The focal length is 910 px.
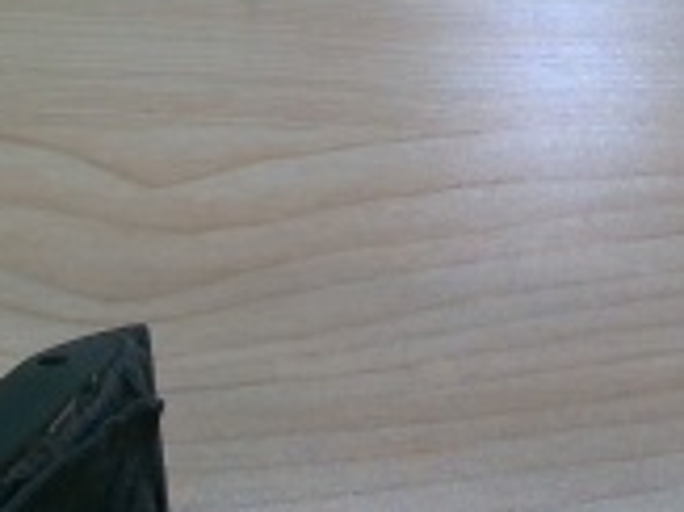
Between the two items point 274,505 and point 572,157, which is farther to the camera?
point 572,157

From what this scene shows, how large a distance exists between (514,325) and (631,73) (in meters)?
0.072

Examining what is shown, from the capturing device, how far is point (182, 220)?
0.503 ft

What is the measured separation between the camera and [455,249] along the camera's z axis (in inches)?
5.88

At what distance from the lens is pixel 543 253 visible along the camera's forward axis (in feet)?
0.489

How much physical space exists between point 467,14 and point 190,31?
0.056 metres

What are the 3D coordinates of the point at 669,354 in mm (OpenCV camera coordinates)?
(51, 15, 135)

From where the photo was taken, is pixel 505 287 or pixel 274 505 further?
pixel 505 287

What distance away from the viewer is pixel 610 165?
164 millimetres

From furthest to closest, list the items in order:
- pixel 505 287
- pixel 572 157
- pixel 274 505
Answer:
1. pixel 572 157
2. pixel 505 287
3. pixel 274 505

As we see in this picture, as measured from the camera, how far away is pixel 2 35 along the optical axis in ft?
0.606

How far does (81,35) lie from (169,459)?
0.096 m

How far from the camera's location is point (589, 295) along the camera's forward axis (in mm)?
143

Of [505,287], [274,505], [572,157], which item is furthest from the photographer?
[572,157]

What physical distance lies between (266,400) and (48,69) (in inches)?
3.30

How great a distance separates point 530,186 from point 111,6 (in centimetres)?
9.1

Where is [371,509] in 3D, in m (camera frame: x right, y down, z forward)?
(0.004, 0.034, 0.118)

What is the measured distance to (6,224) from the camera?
0.498 ft

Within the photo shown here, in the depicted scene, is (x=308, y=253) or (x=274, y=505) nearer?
(x=274, y=505)

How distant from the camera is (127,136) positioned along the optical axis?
16.6cm

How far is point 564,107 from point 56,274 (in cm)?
9.6

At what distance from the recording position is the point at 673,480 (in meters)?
0.120

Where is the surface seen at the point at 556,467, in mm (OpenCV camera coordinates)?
(30, 29, 122)
